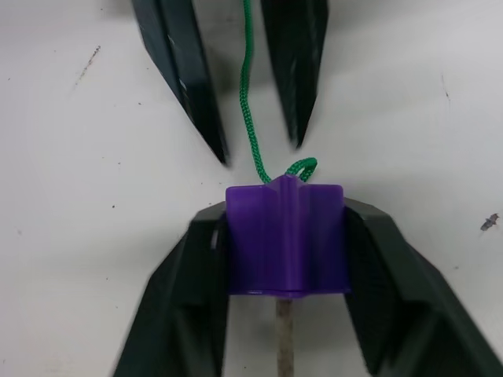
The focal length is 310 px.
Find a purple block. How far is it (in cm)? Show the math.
Location: (285, 221)
Endpoints: (284, 175), (289, 297)
Apparent size = √((289 - 284)² + (297 - 175)²) = 122 px
Physical size ≈ 2.9 cm
Distance from the camera = focal length × physical size / apparent size = 310 × 2.9 / 122 = 7.4 cm
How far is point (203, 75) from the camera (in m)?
0.087
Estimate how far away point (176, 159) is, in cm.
10.7
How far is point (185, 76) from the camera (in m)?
0.088
